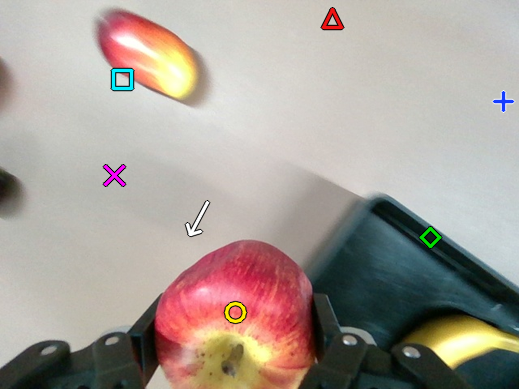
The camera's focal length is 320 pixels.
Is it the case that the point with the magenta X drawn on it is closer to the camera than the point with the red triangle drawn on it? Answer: no
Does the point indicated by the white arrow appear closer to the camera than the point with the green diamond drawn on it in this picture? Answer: no
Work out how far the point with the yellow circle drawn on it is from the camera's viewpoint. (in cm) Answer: 12.3 cm
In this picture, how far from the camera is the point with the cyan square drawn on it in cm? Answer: 37.5 cm
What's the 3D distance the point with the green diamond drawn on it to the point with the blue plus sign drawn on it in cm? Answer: 15.5 cm
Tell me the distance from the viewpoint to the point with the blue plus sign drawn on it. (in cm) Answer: 31.3 cm
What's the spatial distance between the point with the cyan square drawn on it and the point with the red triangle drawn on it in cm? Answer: 25.0 cm
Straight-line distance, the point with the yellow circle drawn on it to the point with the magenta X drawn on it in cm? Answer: 32.5 cm
